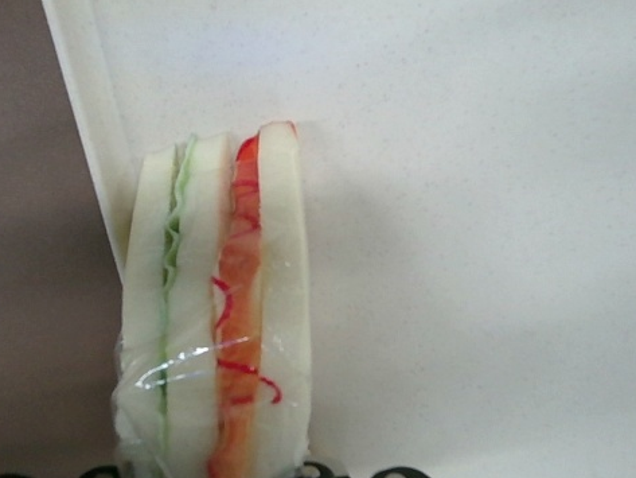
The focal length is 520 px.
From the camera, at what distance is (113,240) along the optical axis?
17.8 cm

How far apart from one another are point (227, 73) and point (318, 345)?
9.9 centimetres

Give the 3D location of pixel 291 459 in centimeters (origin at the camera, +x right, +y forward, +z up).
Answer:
(-0.5, 10.3, -4.5)

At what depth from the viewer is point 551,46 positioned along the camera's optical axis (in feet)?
0.55

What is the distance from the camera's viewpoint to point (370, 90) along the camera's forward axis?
0.558 feet

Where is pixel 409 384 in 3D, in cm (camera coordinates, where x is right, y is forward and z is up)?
(3.4, 19.4, -5.4)

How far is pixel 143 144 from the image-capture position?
175 mm

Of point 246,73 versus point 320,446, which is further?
point 320,446

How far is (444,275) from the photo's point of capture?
18.4cm

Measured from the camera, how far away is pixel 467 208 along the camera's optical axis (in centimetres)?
17.8

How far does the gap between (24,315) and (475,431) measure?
178mm

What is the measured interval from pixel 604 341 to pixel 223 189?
14.6 cm

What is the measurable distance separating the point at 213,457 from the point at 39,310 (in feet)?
0.42

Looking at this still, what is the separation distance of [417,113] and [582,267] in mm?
78

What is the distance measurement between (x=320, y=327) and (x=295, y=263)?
0.246 ft

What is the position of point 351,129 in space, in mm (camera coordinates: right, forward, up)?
(11, 173, 35)

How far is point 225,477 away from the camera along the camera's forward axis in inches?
3.77

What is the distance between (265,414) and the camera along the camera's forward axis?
0.337 feet

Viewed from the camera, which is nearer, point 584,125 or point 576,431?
point 584,125

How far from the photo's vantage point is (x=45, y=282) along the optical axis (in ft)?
0.62

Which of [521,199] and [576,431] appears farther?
[576,431]
